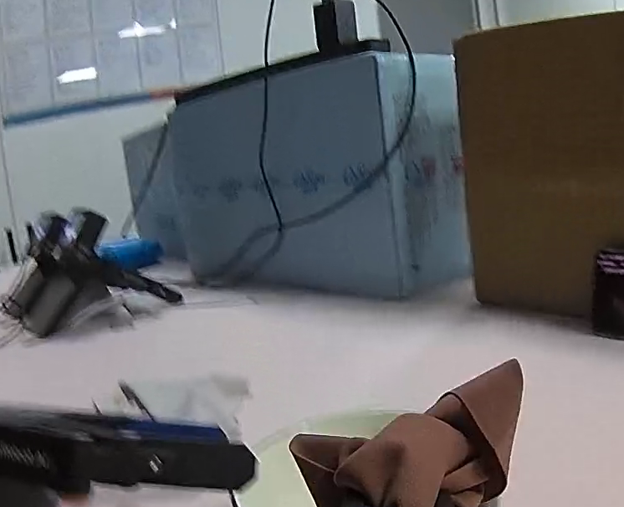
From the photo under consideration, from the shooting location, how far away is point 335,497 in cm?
12.7

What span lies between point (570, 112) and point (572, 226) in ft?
0.348

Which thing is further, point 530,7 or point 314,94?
point 530,7

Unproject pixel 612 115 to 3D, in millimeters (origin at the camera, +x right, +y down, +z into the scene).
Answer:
(252, -128, 487)

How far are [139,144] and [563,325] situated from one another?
1.075 m

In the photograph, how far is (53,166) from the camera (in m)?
2.736

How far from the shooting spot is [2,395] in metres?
0.596

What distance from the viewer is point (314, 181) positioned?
2.497 feet

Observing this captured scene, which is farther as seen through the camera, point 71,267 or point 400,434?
point 71,267

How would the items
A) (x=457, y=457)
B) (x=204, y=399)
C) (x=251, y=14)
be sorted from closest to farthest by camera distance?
(x=457, y=457) < (x=204, y=399) < (x=251, y=14)

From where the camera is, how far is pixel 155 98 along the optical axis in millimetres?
3051

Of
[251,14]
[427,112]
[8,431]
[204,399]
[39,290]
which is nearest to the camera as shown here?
[8,431]

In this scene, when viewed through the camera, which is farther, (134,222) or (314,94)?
(134,222)

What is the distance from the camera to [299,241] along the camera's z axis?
80.8cm

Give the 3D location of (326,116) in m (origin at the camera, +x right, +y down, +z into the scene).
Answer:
(0.014, -0.161, 0.723)

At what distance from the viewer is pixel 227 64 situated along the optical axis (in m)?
3.308

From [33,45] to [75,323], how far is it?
90.66 inches

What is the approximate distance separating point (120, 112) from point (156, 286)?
234.1cm

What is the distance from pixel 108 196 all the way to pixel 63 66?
2.220 ft

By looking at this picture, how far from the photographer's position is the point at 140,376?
58.6cm

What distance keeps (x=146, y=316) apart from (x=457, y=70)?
0.503 metres

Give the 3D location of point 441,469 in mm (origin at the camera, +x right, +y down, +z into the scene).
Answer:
(27, 45, 124)

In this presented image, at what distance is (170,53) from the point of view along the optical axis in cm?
308.5
